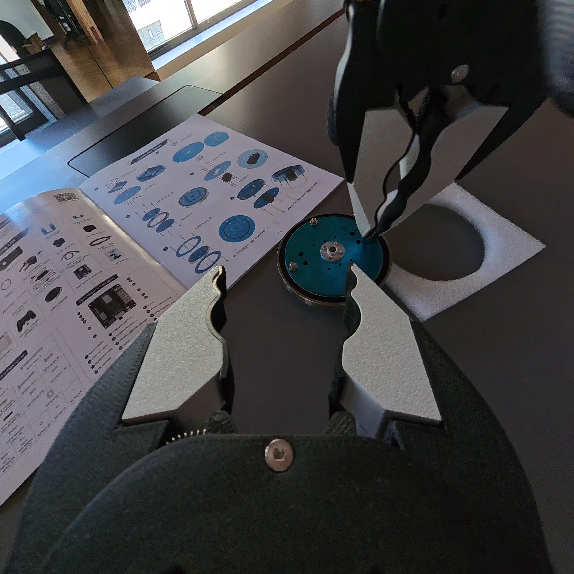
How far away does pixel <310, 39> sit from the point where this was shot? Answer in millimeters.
485 millimeters
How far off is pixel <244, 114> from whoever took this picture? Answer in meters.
0.374 meters
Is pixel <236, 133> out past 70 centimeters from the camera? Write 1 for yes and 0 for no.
0
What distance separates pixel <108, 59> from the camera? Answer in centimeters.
208.6 centimeters
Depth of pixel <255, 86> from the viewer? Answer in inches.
16.3 inches
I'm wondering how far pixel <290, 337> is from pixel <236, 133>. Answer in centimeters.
31.6 centimeters
